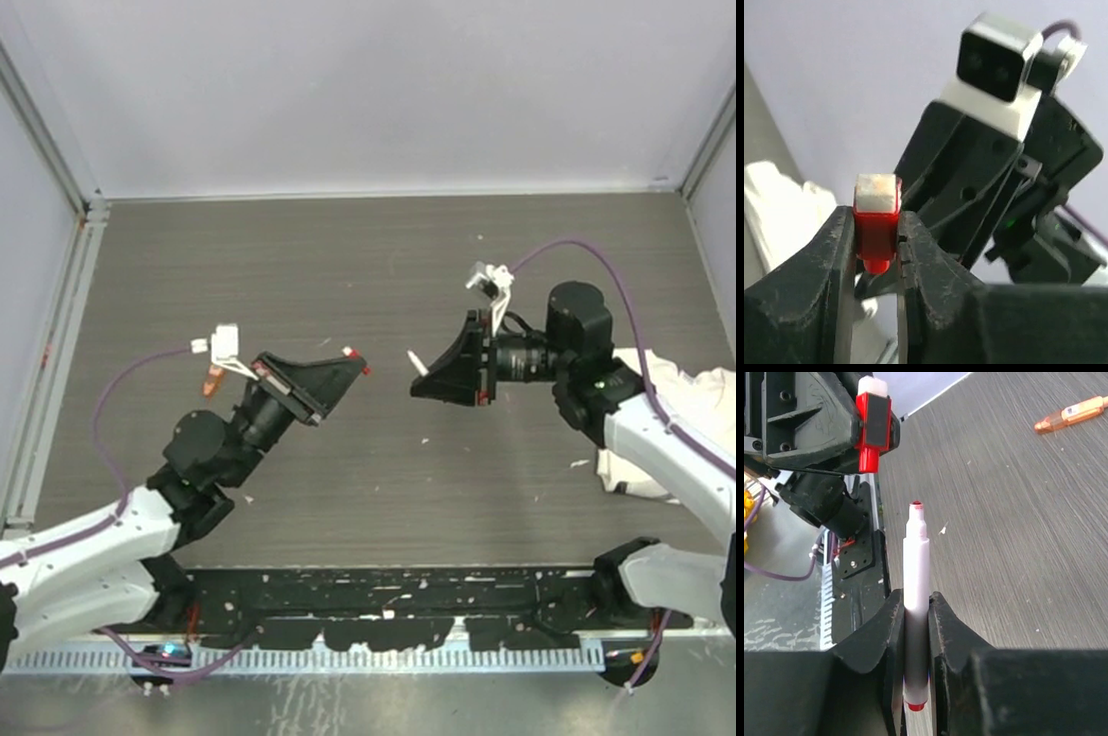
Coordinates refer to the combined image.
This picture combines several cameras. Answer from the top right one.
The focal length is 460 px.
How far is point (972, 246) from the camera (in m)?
0.28
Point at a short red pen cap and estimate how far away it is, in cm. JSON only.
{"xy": [877, 225], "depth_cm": 13.0}
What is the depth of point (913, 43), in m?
0.79
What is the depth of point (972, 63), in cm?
27.3
